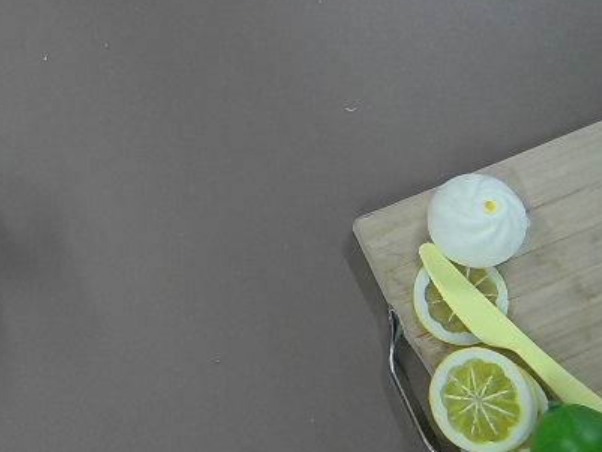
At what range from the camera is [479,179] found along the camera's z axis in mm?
432

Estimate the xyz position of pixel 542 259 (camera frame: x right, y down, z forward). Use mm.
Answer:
(149, 20, 452)

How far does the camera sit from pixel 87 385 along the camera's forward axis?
1.415 feet

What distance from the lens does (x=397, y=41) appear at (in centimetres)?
51.3

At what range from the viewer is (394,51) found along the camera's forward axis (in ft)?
1.67

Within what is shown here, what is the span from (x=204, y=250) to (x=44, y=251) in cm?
10.8

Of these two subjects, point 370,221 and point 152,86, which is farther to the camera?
point 152,86

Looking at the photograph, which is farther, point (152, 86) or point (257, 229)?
point (152, 86)

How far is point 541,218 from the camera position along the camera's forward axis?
460mm

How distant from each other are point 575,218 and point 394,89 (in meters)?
0.15

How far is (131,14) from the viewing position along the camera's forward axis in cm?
51.3

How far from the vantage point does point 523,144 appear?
49.1 centimetres

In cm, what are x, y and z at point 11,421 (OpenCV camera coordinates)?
(-17.9, 12.1, 42.3)

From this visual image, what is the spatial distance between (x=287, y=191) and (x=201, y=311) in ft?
0.33

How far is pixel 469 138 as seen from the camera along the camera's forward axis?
49.1cm

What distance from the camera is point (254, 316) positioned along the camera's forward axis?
1.471ft

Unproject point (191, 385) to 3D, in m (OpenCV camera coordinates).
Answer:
(-0.068, 0.099, 0.434)

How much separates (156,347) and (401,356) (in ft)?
0.50

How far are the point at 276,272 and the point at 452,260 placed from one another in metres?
0.11

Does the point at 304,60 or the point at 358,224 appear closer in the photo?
the point at 358,224

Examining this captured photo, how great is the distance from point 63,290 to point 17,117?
5.31 inches
